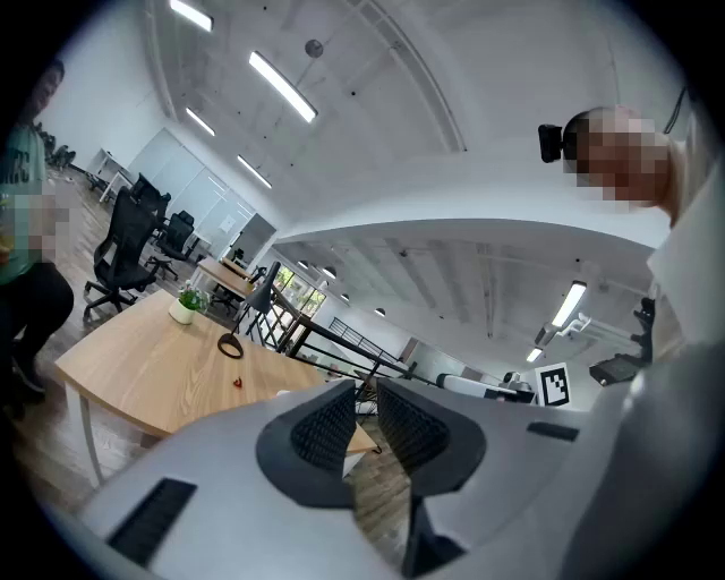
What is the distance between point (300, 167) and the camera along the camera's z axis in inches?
142.54

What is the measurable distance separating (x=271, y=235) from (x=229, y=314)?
3375mm

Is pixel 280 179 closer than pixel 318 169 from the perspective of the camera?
No

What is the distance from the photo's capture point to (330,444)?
0.072 m

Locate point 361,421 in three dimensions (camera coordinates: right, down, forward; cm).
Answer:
(-4.3, 198.9, 229.1)

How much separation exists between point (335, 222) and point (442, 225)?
1.733 meters

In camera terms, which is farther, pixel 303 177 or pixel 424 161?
pixel 303 177

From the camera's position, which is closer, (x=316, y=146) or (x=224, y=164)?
(x=316, y=146)

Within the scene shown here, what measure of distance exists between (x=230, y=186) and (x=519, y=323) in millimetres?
8658

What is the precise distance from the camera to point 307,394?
80mm

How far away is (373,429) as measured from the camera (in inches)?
88.96

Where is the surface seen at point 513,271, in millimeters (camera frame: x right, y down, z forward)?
(2593, -393, 2419)

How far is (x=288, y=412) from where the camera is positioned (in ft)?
0.207

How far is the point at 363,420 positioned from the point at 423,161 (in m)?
3.946

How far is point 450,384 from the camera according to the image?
0.200 metres

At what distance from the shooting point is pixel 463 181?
121.7 cm

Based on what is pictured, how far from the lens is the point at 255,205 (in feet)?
14.424
